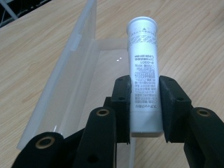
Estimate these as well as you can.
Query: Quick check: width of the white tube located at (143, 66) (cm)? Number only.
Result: 2.0
